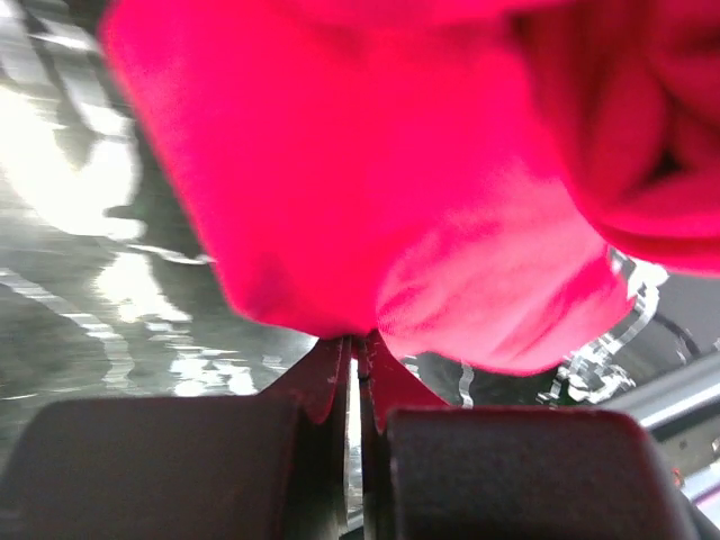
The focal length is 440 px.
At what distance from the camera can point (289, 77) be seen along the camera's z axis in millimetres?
105

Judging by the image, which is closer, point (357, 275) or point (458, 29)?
point (458, 29)

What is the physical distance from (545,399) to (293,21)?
0.654ft

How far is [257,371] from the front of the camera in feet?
0.491

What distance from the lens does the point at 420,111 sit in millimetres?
116

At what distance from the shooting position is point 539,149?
0.128m

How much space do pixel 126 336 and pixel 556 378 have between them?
18.5 centimetres

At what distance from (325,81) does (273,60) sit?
1.3 cm

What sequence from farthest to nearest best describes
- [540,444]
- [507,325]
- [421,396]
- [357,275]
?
[507,325] > [357,275] > [421,396] > [540,444]

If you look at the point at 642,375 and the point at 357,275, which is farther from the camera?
the point at 642,375

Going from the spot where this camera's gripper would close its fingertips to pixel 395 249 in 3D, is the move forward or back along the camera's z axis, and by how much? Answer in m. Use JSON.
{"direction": "back", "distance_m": 0.019}

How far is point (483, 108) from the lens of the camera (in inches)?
4.70

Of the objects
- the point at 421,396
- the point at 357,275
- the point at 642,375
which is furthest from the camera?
the point at 642,375

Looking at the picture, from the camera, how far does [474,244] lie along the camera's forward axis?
139 mm

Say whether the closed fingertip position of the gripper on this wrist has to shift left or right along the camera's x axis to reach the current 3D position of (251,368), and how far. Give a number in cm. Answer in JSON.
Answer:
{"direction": "left", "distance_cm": 3.5}

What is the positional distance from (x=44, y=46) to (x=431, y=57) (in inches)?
3.38

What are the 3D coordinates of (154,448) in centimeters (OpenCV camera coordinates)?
(-1.5, 1.3, 3.2)

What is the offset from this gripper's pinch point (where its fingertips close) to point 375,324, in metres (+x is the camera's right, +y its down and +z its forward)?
(0.006, -0.004, -0.017)

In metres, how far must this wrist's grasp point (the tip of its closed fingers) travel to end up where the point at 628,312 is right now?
0.135

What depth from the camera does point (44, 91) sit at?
93 mm

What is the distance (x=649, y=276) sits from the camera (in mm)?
192

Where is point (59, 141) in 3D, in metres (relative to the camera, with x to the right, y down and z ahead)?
(-0.069, -0.030, 0.098)

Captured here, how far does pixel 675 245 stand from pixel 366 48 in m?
0.091

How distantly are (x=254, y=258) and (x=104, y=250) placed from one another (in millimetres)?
39

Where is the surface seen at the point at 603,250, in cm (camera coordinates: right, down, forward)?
(9.0, -0.9, 16.3)

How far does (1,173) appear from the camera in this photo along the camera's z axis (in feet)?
0.322

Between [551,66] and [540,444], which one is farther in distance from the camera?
[551,66]
